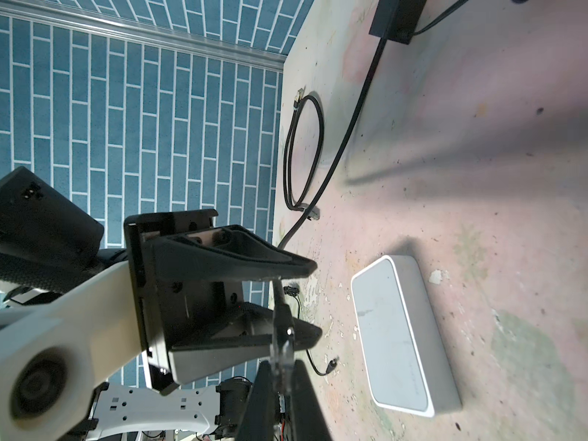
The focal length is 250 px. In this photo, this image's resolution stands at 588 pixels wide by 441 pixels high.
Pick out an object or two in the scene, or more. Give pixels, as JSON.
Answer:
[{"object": "clear plug", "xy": [281, 349]}]

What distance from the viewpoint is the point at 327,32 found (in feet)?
1.37

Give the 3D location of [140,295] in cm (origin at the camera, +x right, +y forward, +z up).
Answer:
(-7.1, 10.8, -3.2)

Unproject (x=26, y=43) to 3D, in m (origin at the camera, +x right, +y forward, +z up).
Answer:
(-0.653, 0.583, 0.405)

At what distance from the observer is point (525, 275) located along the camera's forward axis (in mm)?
136

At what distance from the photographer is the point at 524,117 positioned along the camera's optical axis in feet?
0.47

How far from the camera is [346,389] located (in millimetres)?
294

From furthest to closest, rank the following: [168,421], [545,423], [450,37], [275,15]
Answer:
[275,15] > [168,421] > [450,37] > [545,423]

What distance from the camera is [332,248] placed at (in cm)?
35.0

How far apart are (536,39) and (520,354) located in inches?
6.10

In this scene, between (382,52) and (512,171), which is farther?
(382,52)

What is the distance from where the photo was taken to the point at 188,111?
27.56 inches

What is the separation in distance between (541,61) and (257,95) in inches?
28.07

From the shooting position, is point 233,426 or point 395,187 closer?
point 395,187

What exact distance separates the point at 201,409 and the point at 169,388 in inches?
15.16

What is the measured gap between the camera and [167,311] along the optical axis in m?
0.11

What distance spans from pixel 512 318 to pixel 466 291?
2.8 centimetres

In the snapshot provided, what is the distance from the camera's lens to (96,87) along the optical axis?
0.63 metres
